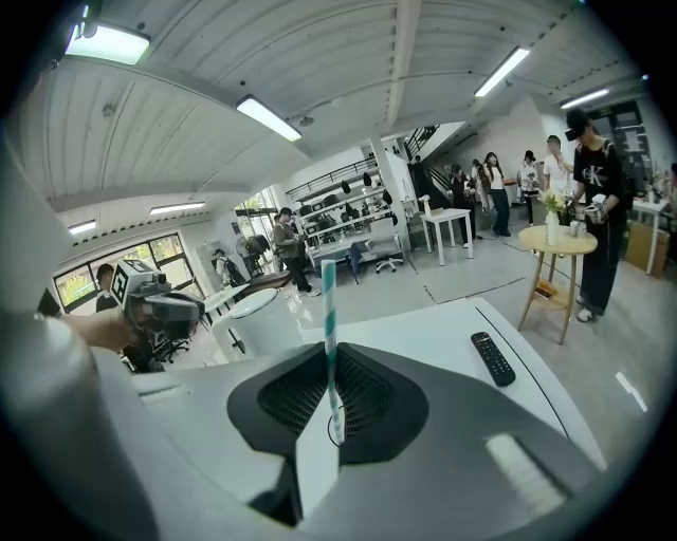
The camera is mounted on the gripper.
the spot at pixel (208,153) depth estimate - 6ft
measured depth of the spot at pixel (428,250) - 9ft
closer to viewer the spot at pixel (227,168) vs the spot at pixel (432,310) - the spot at pixel (432,310)
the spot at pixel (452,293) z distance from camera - 5ft
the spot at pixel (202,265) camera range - 12ft
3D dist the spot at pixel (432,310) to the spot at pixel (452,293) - 5ft
